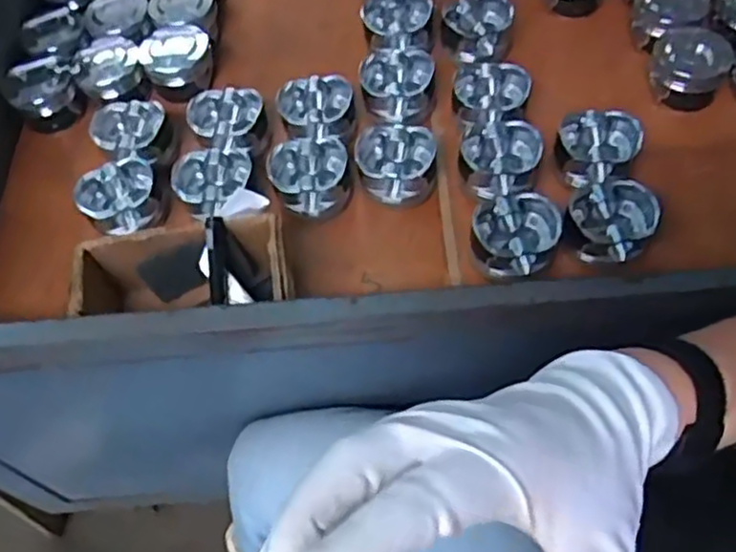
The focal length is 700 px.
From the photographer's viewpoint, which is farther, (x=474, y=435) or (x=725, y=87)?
(x=725, y=87)

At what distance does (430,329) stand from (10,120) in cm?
64.4

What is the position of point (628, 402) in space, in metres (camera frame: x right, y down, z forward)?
(0.105, 0.051, 0.284)

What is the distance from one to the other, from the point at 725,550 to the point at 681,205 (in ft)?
1.63

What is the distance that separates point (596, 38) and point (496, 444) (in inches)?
29.52

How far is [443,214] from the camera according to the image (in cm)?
74.2

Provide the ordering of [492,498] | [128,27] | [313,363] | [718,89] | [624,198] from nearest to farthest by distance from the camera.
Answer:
[492,498]
[313,363]
[624,198]
[718,89]
[128,27]

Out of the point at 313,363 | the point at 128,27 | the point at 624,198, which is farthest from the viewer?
the point at 128,27

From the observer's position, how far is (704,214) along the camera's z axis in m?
0.71

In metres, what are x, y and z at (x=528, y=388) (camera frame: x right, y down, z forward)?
(0.065, 0.045, 0.285)

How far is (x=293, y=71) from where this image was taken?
94.4 cm

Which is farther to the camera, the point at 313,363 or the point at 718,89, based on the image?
the point at 718,89

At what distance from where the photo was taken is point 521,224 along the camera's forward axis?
71.4 cm

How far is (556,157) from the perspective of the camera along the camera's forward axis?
74.8 centimetres

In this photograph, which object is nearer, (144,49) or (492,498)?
(492,498)

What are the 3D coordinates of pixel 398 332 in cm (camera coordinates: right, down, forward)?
(2.1, 3.9, 48.6)

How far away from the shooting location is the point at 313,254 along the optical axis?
0.74 meters

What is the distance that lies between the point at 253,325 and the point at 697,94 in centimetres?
59.9

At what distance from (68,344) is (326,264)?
0.31 meters

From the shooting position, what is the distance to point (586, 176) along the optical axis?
736 millimetres

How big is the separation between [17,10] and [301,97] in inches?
16.15

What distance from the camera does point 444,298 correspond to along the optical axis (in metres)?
0.47

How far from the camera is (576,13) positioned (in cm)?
88.8
